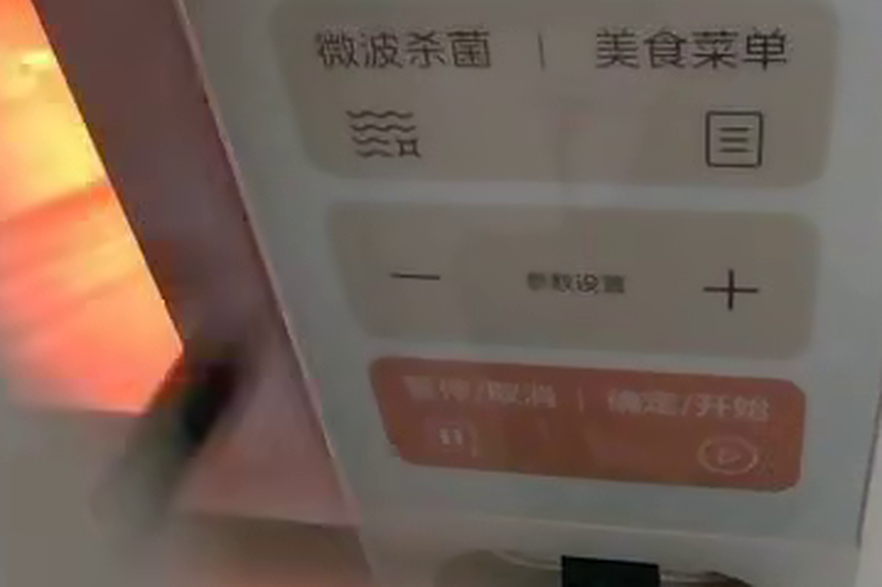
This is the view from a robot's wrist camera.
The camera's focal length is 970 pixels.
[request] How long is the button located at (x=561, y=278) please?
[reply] My estimate is 5.9 centimetres.
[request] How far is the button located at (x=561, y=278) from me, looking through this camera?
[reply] The button located at (x=561, y=278) sits about 11.9 centimetres away.
